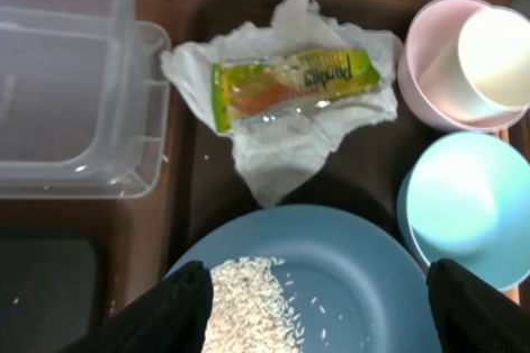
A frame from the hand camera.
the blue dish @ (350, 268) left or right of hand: right
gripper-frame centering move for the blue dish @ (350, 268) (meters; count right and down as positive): (0.026, 0.129)
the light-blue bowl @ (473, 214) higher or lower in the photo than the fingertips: higher
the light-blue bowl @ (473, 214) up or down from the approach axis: down
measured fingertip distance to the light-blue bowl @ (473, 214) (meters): 0.261
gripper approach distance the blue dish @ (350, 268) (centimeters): 13.9
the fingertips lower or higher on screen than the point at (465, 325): higher
